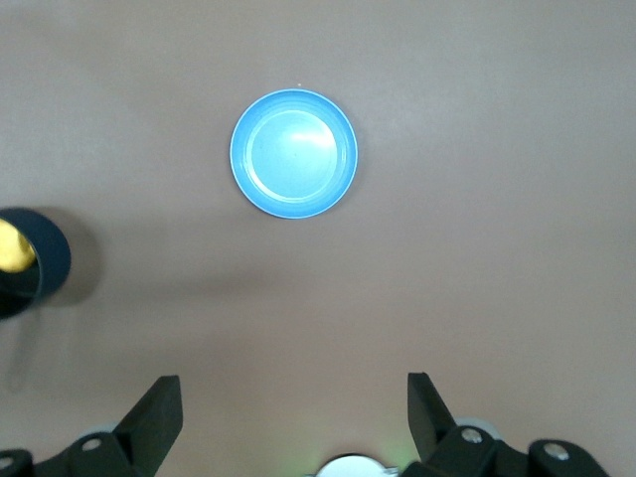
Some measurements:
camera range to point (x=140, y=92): 59.2cm
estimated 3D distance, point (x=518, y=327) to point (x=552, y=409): 19.0cm
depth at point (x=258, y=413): 71.3cm
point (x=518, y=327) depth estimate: 69.0cm
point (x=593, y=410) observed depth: 73.0cm
